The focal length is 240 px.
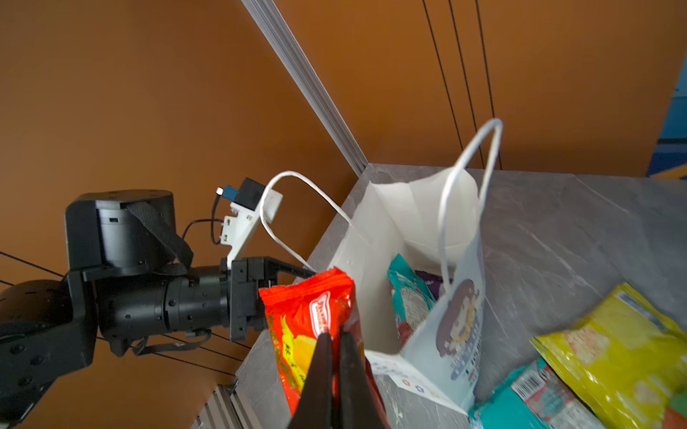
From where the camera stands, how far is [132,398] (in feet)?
1.696

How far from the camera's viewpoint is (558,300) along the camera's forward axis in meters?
0.366

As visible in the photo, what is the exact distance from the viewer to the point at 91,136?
417 mm

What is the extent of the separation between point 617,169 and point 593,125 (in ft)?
0.319

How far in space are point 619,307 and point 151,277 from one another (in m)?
0.546

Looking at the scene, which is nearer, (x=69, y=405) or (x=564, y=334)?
(x=564, y=334)

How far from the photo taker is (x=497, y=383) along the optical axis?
1.153ft

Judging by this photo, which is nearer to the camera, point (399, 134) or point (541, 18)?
point (541, 18)

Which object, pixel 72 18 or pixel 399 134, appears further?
pixel 399 134

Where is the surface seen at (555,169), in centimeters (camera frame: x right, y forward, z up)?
(43.4, 47.3, 7.1)

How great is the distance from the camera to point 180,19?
46.9 cm

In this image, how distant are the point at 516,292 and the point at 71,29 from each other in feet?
2.711

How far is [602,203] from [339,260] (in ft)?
1.523

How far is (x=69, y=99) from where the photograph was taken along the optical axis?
1.290 ft

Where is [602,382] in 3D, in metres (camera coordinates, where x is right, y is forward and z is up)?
(0.313, 0.283, -0.192)

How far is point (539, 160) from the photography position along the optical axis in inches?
18.90

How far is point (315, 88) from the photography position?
66.3 cm

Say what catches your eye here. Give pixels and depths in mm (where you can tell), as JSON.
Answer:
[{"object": "bagged purple packet", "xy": [429, 278]}, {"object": "bagged teal packet", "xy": [409, 300], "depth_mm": 334}]
